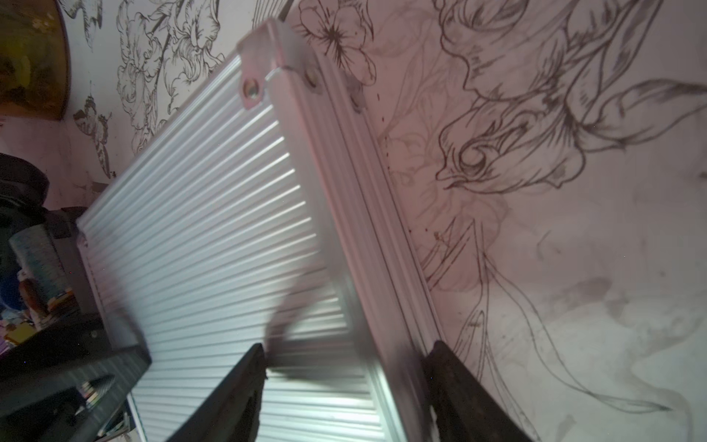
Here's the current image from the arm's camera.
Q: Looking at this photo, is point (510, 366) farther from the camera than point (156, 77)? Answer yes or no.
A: no
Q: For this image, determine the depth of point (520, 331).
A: The scene depth at point (520, 331) is 11.2 centimetres.
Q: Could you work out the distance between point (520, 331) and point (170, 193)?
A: As the crow flies, point (520, 331) to point (170, 193) is 16.9 centimetres.
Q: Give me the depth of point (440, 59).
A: The z-distance from the camera to point (440, 59) is 11.1 centimetres.
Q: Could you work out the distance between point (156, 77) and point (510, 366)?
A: A straight line from point (156, 77) to point (510, 366) would be 30.8 centimetres long.
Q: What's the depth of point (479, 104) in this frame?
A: The z-distance from the camera to point (479, 104) is 10.7 centimetres.
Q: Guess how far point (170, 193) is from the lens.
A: The z-distance from the camera to point (170, 193) is 11.4 centimetres.
